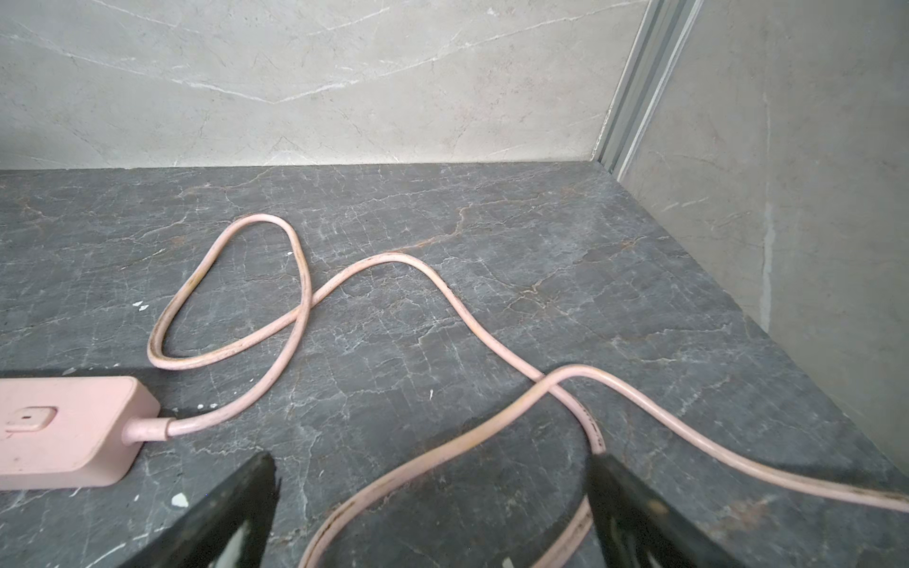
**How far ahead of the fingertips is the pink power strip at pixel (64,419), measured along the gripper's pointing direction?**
about 1.8 in

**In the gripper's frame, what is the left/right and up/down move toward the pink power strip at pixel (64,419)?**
7.2 in left, then 1.4 in down

